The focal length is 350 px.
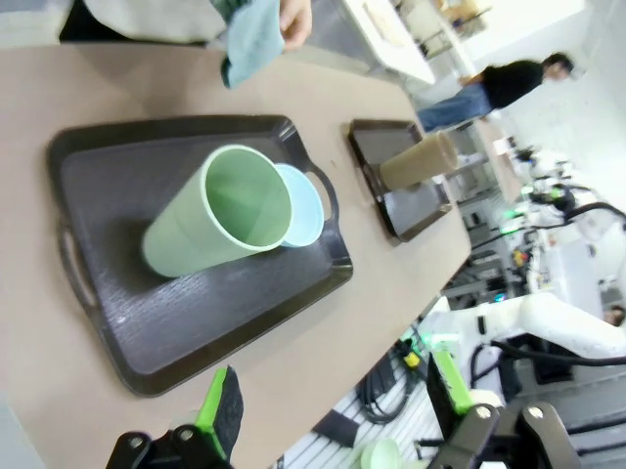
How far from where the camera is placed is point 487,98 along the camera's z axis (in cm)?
236.5

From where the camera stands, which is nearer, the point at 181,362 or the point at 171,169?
the point at 181,362

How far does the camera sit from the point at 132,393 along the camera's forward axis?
0.282 metres

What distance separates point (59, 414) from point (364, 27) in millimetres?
1324

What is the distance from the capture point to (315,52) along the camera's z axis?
8.544 ft

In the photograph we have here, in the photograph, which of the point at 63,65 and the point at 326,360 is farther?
the point at 326,360

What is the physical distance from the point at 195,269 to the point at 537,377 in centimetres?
291.0

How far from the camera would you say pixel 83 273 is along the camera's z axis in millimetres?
290

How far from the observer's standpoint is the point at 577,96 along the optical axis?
10.543 feet

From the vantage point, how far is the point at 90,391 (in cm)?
27.2

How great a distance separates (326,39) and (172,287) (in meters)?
3.058

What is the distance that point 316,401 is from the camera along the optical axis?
0.469 metres

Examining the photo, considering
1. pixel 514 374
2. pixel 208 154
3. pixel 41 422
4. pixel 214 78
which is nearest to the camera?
pixel 41 422

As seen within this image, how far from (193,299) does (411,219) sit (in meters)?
0.583

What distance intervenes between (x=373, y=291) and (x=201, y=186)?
17.96 inches

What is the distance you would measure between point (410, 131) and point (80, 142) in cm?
88.6

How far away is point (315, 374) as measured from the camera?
482 mm

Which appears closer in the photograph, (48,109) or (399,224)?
(48,109)

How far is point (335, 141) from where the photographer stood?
68.9cm

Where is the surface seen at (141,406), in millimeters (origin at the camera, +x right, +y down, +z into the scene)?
(-173, 168, 303)

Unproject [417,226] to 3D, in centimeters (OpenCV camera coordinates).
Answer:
(24.7, -3.3, 81.8)

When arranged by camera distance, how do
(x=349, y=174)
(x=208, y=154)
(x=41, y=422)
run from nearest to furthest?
1. (x=41, y=422)
2. (x=208, y=154)
3. (x=349, y=174)

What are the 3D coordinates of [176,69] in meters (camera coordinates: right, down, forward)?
(-0.198, -0.247, 0.450)
